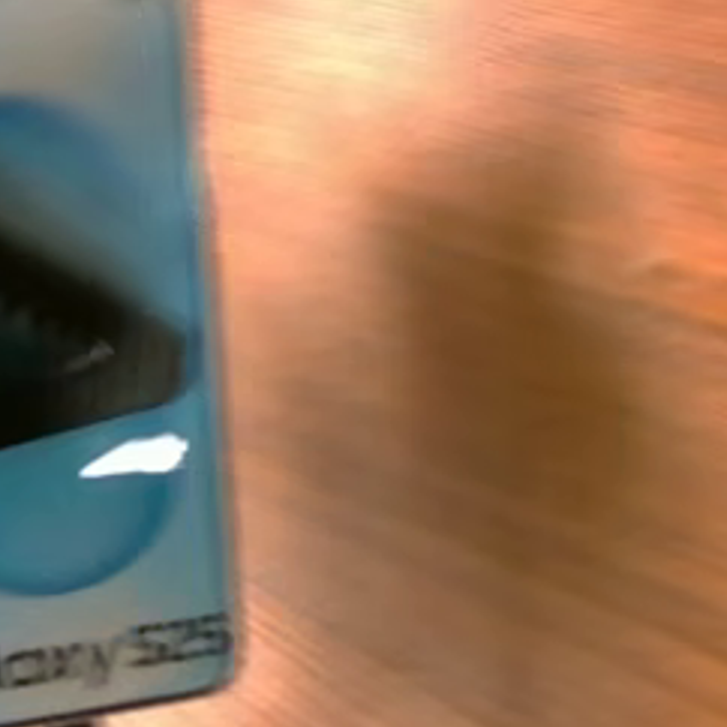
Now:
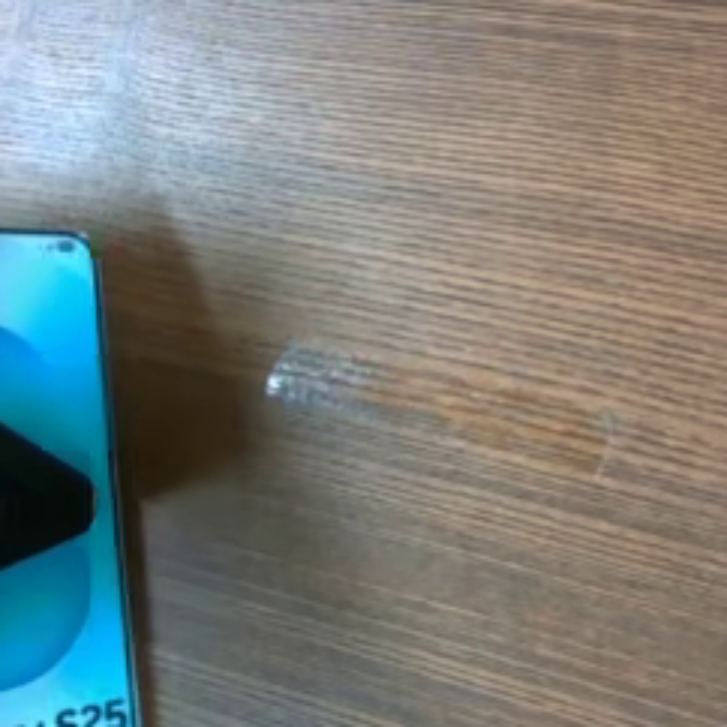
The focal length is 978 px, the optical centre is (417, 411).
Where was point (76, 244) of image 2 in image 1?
moved
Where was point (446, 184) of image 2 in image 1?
out of view
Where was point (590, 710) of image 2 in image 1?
out of view
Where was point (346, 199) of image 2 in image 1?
out of view
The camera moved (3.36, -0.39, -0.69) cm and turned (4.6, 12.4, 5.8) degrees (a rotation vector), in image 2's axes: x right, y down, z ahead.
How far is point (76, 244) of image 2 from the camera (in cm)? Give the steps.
Same point in image 1: it moved, so can't triangulate
Depth by eye ≈ 25.3 cm
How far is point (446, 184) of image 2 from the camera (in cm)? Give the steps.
Same point in image 1: out of view, so can't triangulate
Depth by eye ≈ 25.0 cm
